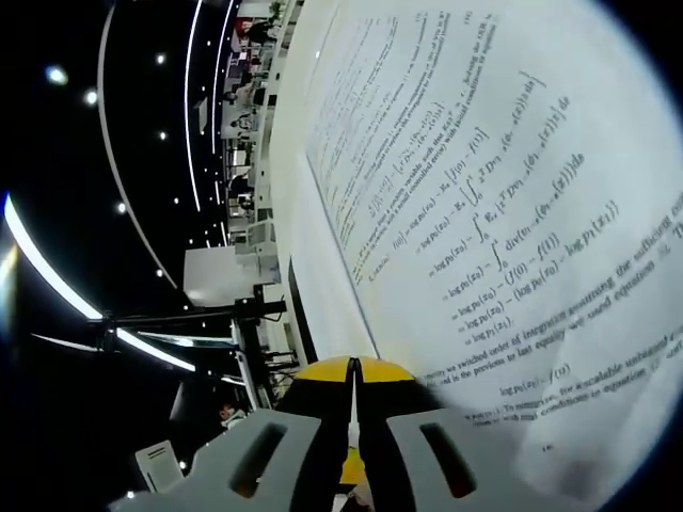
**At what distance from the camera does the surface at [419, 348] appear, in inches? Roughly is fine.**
4 in

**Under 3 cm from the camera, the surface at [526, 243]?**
no

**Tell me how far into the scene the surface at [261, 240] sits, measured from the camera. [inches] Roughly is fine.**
125 in

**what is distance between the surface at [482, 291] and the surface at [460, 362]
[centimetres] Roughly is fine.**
3 cm

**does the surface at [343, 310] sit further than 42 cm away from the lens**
no

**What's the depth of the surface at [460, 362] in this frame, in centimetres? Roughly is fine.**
7 cm

